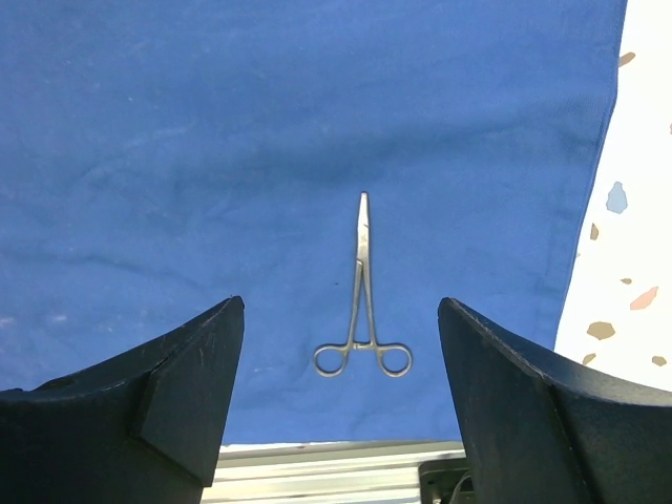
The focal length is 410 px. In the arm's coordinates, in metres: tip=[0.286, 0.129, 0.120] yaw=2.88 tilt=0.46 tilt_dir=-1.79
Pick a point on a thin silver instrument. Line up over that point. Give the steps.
Thin silver instrument: at (362, 265)
Spot straight below the gripper: (346, 217)
Offset right in the image ~ 0.011 m
Offset up in the image ~ -0.033 m
Image right, in the arm's axes = (cos(yaw), sin(yaw)) = (cos(2.88), sin(2.88)) = (-0.966, 0.259)
Image up, in the arm's axes = (-sin(yaw), cos(yaw)) = (-0.259, -0.966)
Move = offset right * image right + offset up * image up = 0.011 * (-0.966, 0.259) + (-0.033) * (-0.259, -0.966) = (-0.002, 0.035) m
Target = tip + move = (0.286, 0.129) + (-0.002, 0.035) = (0.284, 0.164) m
Length of the move = sqrt((-0.002)**2 + 0.035**2) = 0.035 m
Lined up to begin with (within 0.02 m)? 0.035 >= 0.02, so no
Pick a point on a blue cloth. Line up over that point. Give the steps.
Blue cloth: at (194, 144)
Spot straight below the gripper: (346, 217)
Offset right in the image ~ -0.081 m
Offset up in the image ~ 0.043 m
Image right, in the arm's axes = (cos(yaw), sin(yaw)) = (cos(2.88), sin(2.88)) = (-0.966, 0.259)
Image up, in the arm's axes = (-sin(yaw), cos(yaw)) = (-0.259, -0.966)
Move = offset right * image right + offset up * image up = -0.081 * (-0.966, 0.259) + 0.043 * (-0.259, -0.966) = (0.067, -0.063) m
Target = tip + move = (0.286, 0.129) + (0.067, -0.063) = (0.353, 0.066) m
Length of the move = sqrt(0.067**2 + (-0.063)**2) = 0.092 m
Lined up to begin with (within 0.02 m)? 0.092 >= 0.02, so no
